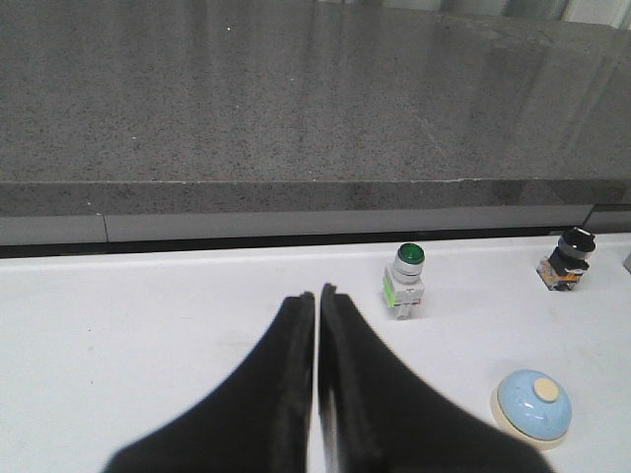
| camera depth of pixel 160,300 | 0.470 metres. |
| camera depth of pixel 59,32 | 0.706 metres. |
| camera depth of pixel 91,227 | 0.492 metres. |
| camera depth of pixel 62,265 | 0.488 metres. |
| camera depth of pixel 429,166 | 0.543 metres. |
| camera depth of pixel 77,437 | 0.362 metres. |
